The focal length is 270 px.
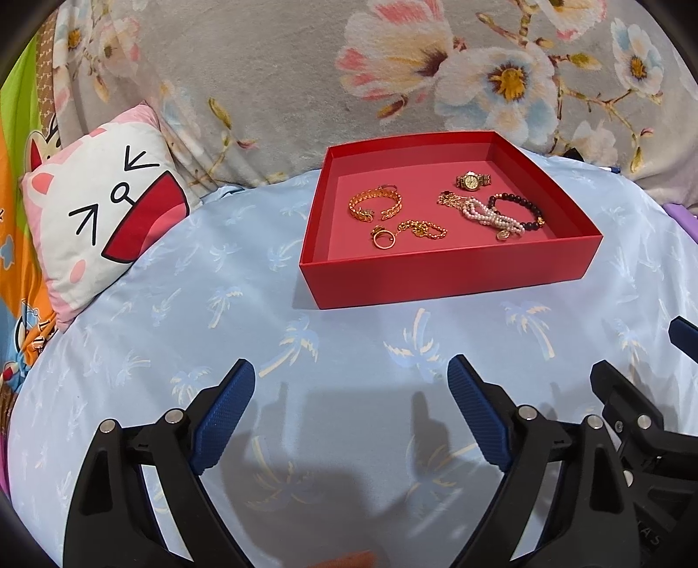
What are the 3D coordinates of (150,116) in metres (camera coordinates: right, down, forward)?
(-0.425, -0.356, 0.369)

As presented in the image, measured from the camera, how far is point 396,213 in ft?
0.915

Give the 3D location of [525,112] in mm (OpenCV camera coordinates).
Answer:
(290, -280, 302)

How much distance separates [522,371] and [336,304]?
0.141 meters

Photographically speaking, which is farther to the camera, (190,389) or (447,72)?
(447,72)

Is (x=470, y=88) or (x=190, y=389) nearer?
(x=190, y=389)

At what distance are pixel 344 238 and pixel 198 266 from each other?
185 millimetres

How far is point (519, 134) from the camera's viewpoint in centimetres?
33.6

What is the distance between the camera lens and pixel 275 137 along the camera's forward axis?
0.404 meters

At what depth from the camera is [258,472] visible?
0.116m

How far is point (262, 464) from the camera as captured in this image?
0.393 ft

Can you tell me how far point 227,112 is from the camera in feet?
1.184

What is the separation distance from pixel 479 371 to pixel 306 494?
12.2 cm

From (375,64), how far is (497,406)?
16.65 inches

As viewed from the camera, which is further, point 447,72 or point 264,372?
point 447,72

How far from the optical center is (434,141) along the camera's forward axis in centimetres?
32.1

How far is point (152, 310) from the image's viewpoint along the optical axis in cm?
24.6
